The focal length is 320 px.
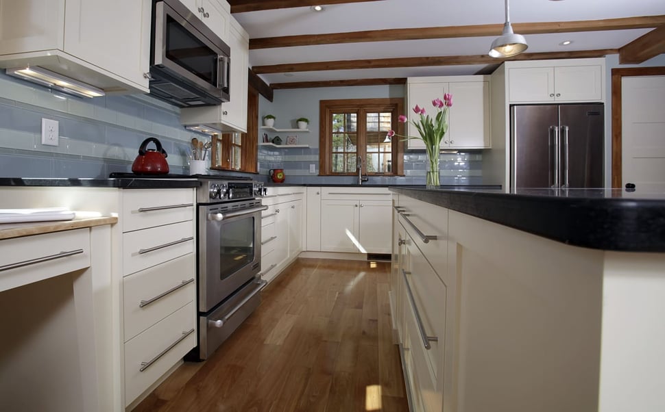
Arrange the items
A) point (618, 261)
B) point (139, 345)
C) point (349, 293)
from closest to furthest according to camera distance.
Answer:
1. point (618, 261)
2. point (139, 345)
3. point (349, 293)

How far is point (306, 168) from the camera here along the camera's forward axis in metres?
4.71

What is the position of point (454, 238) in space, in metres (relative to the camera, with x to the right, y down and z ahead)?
(0.23, 0.06, 0.62)

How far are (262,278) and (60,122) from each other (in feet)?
5.71

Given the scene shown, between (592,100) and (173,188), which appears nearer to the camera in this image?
(173,188)

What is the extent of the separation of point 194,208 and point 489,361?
4.99ft

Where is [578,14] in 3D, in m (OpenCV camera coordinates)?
(2.17, -1.69, 2.86)

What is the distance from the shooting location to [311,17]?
2.92 metres

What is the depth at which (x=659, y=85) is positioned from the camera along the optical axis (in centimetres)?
367

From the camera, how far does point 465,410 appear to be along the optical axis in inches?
22.2

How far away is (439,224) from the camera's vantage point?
0.76 meters

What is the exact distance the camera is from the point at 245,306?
211 cm

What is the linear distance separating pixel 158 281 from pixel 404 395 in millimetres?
1184

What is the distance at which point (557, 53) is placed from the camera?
3607mm

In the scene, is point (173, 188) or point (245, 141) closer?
point (173, 188)

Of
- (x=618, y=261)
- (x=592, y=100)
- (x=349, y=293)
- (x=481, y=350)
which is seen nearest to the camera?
(x=618, y=261)

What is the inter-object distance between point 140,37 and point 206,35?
1.92ft

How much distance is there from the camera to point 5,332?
4.01 ft

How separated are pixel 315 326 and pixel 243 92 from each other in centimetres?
211

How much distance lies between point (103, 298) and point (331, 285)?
80.6 inches

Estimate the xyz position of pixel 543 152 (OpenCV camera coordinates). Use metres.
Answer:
(2.32, -0.59, 3.57)

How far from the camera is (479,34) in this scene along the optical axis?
10.1 feet

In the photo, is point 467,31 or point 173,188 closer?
point 173,188
